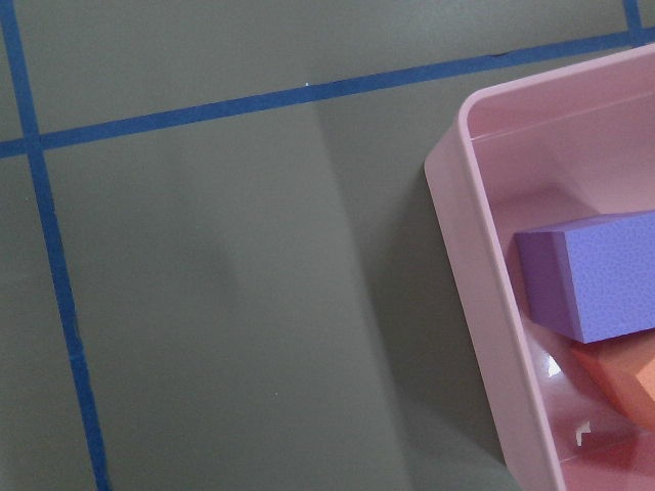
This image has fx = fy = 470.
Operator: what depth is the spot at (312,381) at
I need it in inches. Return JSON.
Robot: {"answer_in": 12.3}
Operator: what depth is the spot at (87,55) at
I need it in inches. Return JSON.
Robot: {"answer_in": 11.8}
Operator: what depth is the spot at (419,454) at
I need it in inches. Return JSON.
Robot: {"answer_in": 12.4}
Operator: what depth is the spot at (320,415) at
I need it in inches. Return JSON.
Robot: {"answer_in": 12.3}
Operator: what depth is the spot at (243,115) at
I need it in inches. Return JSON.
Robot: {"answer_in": 12.0}
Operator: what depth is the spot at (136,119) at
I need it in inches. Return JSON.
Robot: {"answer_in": 11.9}
